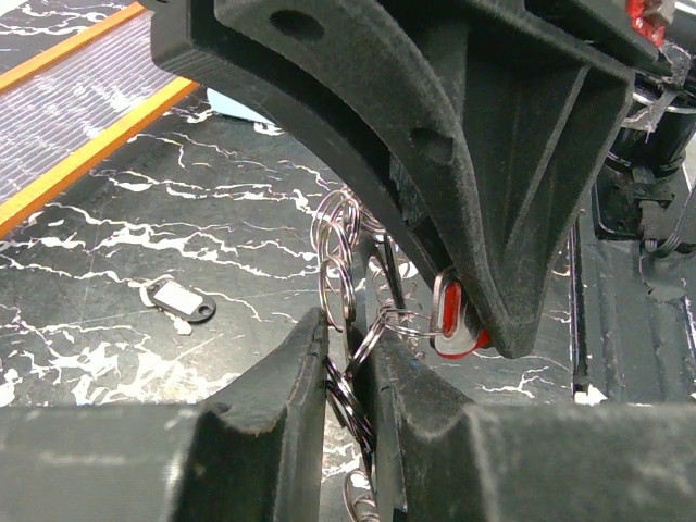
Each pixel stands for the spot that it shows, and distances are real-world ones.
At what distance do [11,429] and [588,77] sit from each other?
0.407 feet

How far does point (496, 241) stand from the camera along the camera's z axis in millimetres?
115

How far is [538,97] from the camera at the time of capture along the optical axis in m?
0.106

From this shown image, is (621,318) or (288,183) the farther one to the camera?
(288,183)

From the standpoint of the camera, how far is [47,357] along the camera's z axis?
0.936 feet

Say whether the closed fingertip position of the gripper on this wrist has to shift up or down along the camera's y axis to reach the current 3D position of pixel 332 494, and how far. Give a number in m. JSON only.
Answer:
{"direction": "down", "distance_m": 0.096}

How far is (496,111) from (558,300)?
8.92 inches

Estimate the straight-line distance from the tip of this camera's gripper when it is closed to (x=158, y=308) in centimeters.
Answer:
19.9

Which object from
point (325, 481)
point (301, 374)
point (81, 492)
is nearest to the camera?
point (81, 492)

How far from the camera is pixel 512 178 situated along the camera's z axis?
0.371ft

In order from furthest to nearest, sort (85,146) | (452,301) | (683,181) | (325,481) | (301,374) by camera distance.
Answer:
(85,146)
(683,181)
(325,481)
(452,301)
(301,374)

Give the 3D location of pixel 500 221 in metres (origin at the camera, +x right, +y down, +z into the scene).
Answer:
(0.037, -0.010, 0.115)

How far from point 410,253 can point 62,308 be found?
0.909ft

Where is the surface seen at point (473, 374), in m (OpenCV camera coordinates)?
(0.072, 0.065, 0.268)

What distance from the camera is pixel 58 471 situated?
0.101 ft

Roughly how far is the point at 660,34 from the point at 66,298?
0.341m

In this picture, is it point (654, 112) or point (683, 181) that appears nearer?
point (654, 112)

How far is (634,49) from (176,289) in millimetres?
280

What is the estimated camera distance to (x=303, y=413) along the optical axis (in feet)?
0.269

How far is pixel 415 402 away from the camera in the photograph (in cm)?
7.8

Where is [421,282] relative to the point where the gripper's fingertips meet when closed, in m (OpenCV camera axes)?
(0.049, -0.005, 0.164)

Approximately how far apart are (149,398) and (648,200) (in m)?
0.365

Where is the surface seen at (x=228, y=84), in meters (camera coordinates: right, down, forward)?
(-0.023, -0.034, 0.091)

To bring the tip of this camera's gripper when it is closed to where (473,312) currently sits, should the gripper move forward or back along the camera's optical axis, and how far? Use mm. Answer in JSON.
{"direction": "back", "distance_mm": 24}

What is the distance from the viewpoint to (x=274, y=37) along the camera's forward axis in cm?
7.0

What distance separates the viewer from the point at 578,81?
10.1 cm

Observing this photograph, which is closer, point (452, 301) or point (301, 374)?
point (301, 374)
